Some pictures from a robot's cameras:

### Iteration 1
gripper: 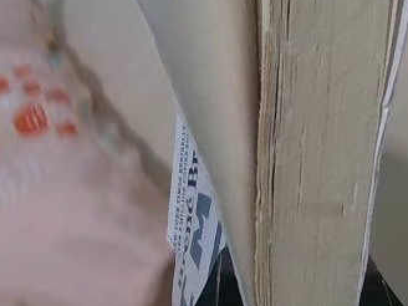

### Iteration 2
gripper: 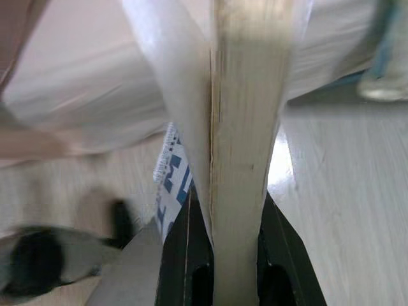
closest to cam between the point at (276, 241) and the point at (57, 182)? The point at (276, 241)
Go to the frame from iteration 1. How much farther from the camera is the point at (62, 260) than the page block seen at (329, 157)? 33.5 cm
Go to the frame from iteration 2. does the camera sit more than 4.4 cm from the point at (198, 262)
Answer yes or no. Yes
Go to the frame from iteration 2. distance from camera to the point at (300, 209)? 61.9 cm
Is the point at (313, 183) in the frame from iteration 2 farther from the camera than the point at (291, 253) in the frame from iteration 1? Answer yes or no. Yes
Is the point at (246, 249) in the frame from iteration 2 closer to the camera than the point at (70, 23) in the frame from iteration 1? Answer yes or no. Yes
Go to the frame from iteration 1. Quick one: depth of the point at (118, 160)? 47.3 cm
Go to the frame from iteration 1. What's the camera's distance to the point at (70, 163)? 46.7 cm
